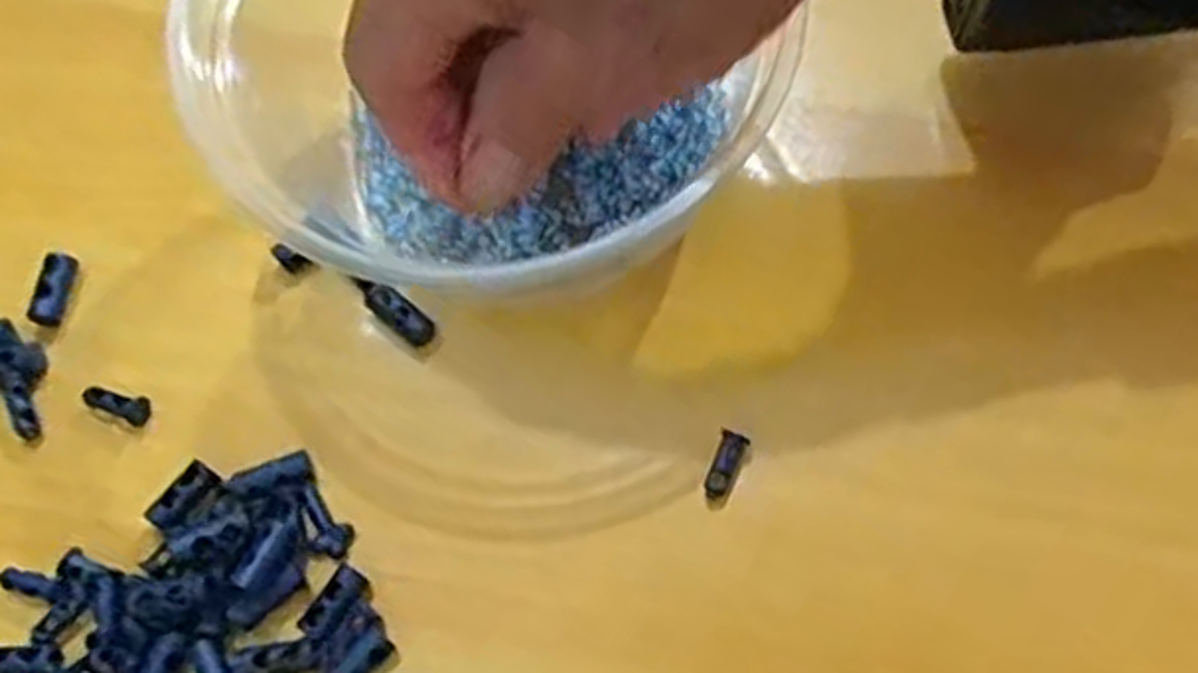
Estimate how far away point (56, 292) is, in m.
0.301
